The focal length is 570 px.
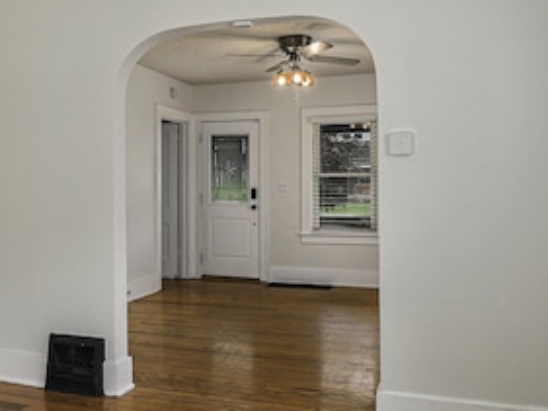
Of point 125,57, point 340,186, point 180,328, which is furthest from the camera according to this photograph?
point 340,186

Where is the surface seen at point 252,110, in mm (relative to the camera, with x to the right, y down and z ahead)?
(-284, -1214, 7128)

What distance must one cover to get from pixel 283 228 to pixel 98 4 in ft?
14.0

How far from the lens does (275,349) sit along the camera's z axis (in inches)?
168

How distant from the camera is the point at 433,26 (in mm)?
2783

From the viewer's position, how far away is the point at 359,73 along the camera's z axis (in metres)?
6.65

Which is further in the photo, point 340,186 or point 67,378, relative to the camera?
point 340,186

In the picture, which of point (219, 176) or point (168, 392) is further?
point (219, 176)

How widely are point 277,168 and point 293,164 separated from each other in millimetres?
210

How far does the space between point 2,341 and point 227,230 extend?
4.02 metres

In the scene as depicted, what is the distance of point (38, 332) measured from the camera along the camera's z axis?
11.5 ft

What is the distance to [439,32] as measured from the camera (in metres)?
2.78

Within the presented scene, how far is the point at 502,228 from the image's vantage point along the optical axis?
275cm

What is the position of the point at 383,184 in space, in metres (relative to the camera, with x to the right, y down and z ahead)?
(0.54, -0.11, 2.90)

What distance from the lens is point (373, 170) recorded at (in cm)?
688

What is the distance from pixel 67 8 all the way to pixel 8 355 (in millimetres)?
2204

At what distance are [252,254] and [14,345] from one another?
4005 mm

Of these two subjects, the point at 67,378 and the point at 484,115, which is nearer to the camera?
the point at 484,115

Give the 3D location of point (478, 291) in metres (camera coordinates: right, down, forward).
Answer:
(0.97, 0.41, 2.79)

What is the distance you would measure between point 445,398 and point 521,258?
774mm

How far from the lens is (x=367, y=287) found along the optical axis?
679 cm

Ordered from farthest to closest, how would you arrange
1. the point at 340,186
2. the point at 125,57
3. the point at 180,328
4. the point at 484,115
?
the point at 340,186
the point at 180,328
the point at 125,57
the point at 484,115

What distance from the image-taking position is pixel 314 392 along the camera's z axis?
340 cm
